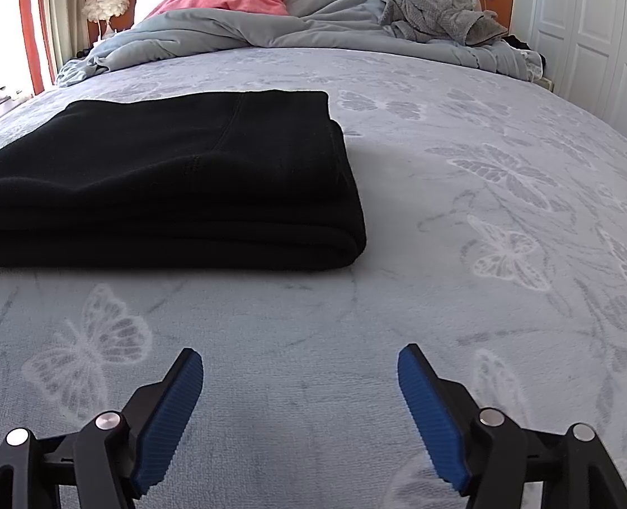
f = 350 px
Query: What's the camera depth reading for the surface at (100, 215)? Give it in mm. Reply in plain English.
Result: About 157 millimetres.
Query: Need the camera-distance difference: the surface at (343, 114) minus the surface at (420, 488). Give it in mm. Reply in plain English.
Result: 289 millimetres farther.
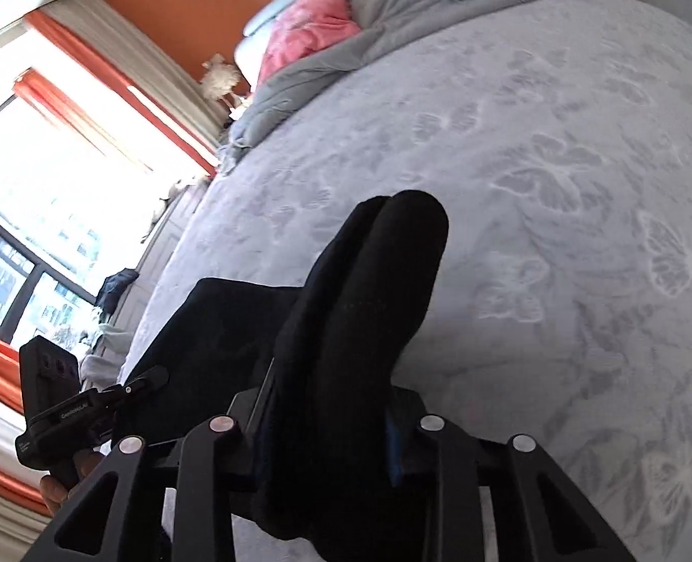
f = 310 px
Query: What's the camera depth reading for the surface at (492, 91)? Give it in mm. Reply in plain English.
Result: About 392 millimetres.
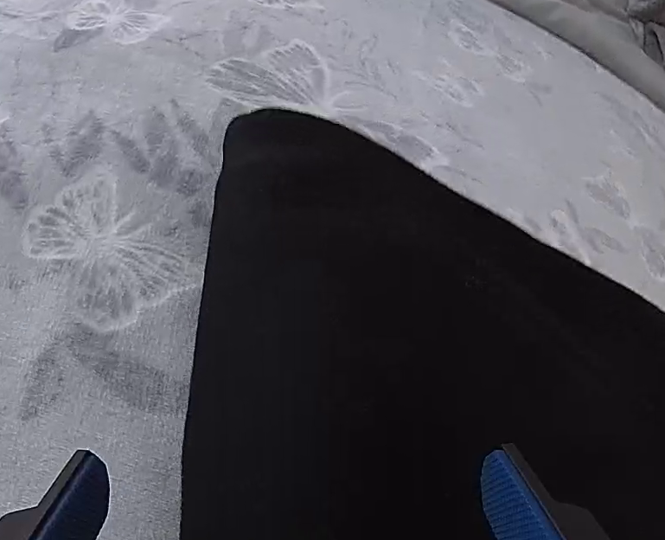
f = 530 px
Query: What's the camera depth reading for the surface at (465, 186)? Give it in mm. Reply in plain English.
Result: About 330 millimetres.
